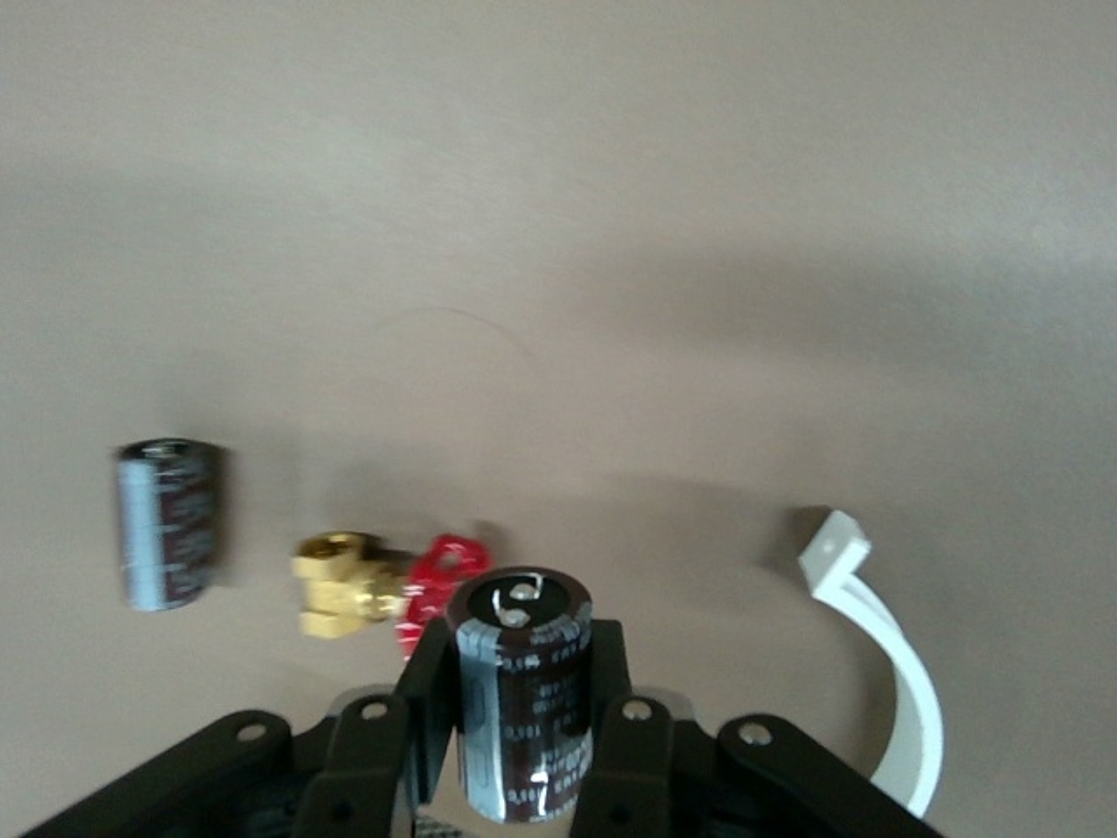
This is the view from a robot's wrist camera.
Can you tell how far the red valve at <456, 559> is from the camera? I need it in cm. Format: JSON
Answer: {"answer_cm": 24}
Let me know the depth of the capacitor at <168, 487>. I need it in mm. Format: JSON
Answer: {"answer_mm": 247}
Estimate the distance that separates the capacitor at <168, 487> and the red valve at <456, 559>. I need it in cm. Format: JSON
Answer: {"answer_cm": 11}
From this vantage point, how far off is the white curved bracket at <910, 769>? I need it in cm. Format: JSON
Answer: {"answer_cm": 25}
